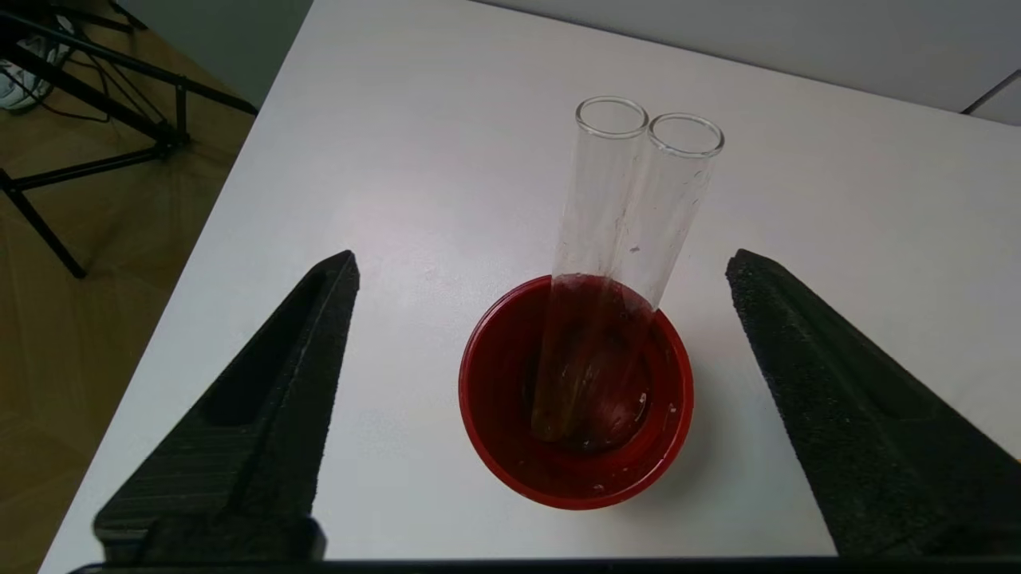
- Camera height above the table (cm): 28
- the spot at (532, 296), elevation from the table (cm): 9
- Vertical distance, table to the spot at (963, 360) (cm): 0
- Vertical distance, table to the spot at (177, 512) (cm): 22
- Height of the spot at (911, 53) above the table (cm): 3
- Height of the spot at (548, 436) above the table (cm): 3
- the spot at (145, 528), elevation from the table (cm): 22
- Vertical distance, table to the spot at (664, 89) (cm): 0
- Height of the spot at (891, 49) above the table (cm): 4
